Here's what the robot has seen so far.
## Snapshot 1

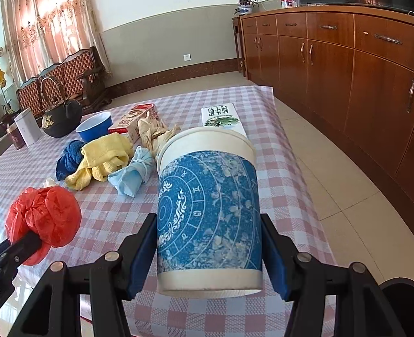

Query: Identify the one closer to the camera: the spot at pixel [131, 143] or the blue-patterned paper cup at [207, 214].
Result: The blue-patterned paper cup at [207, 214].
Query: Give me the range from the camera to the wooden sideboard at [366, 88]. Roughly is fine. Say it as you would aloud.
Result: Sixty-one centimetres.
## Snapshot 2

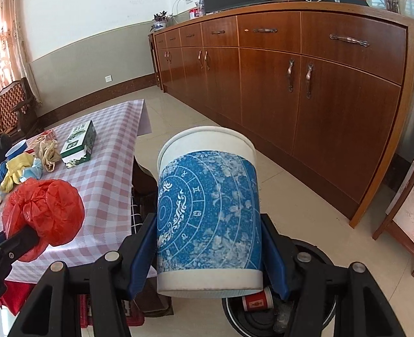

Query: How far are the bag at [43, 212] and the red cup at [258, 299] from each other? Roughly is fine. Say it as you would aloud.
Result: Fifty-three centimetres.
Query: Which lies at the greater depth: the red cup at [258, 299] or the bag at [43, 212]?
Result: The red cup.
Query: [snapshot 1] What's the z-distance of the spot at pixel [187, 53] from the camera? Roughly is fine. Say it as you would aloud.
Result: Two hundred twenty-nine centimetres.
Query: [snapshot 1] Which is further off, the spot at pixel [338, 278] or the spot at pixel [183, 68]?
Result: The spot at pixel [183, 68].
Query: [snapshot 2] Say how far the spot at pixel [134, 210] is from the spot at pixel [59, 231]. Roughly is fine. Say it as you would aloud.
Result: Fifty-eight centimetres.
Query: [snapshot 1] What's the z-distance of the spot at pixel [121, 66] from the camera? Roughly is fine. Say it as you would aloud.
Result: Two hundred twenty-four centimetres.
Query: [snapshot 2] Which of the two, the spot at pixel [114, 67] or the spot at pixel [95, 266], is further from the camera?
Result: The spot at pixel [114, 67].
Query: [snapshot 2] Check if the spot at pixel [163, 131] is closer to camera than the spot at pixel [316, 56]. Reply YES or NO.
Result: NO.
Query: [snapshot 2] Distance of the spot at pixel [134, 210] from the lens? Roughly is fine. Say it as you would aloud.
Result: Sixty-seven centimetres.
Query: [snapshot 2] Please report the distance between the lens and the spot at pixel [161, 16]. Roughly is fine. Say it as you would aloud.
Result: One hundred ninety-one centimetres.
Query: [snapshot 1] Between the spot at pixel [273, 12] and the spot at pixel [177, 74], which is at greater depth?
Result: The spot at pixel [177, 74].
